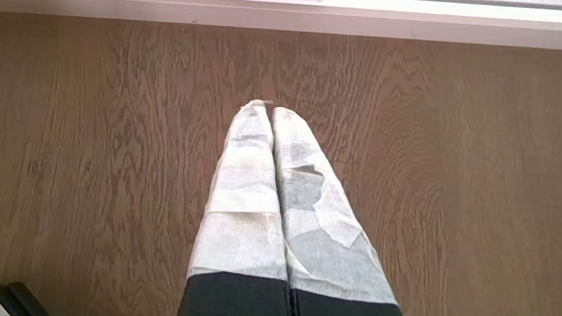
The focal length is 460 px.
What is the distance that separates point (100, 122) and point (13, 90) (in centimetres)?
15.1

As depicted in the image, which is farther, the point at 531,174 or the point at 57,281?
the point at 531,174

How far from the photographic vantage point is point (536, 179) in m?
0.790

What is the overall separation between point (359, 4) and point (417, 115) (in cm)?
20.1

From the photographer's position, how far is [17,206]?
651 mm

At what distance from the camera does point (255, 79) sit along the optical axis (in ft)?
2.466

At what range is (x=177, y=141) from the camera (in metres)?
0.710

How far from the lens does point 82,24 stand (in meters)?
0.732

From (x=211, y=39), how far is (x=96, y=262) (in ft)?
1.301

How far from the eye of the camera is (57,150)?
680mm

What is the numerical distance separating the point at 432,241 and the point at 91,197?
0.523m

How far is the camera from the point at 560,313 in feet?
2.483

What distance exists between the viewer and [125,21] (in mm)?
743

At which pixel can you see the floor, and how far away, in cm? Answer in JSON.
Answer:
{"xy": [446, 185], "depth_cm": 76.2}

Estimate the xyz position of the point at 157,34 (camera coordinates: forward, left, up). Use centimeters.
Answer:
(74.6, 20.6, 20.6)

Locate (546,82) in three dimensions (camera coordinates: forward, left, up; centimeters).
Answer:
(82.5, -44.0, 12.7)

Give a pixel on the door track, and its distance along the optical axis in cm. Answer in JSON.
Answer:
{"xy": [224, 3], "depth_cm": 71.5}
